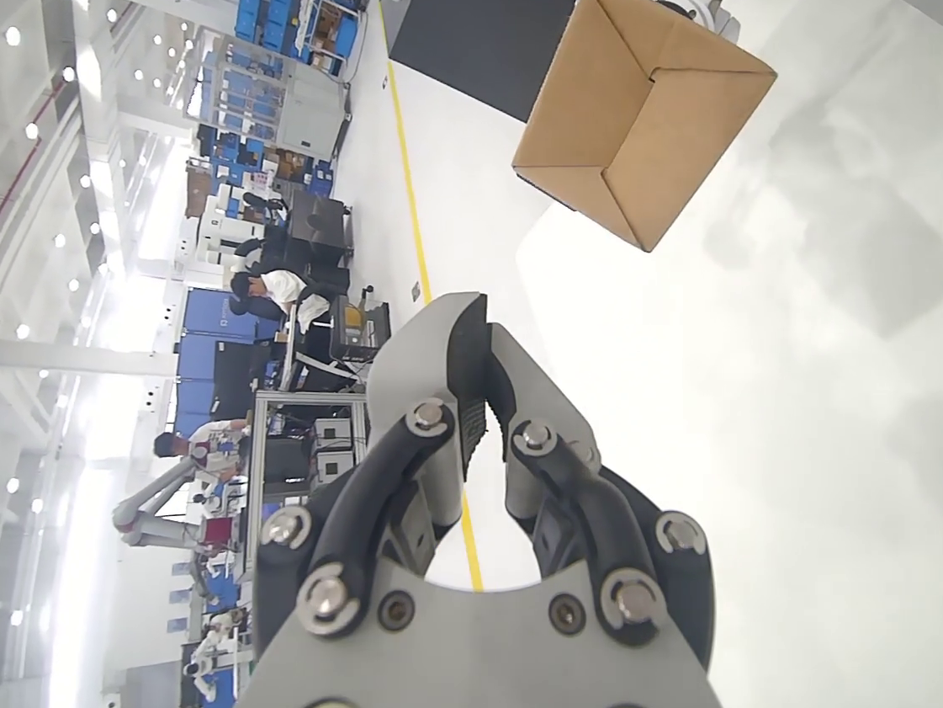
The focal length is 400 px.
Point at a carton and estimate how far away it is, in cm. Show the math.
Position in the image: (641, 112)
Endpoints: (549, 66), (716, 163)
Size in pixels = √((716 - 549)² + (163 - 66)²) = 193 px
Physical size ≈ 8.2 cm
Distance = focal length × physical size / size in pixels = 400 × 8.2 / 193 = 17.0 cm
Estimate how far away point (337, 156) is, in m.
5.618
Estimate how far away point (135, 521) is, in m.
2.616
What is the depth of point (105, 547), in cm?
493.4
